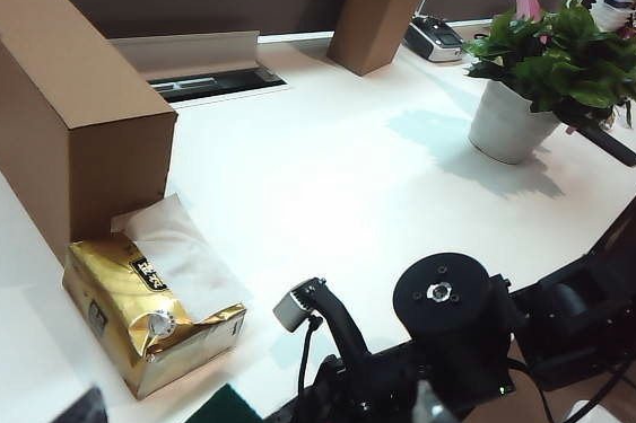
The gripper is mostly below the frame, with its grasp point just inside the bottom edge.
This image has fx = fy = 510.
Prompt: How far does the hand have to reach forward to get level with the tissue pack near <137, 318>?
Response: 0.245 m

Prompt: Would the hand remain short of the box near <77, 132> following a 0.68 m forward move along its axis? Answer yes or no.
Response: no

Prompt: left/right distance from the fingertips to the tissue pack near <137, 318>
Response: left 0.129 m

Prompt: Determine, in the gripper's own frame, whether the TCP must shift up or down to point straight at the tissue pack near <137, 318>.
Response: down

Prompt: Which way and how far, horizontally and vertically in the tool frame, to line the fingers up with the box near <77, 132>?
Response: left 0.166 m, then down 0.061 m

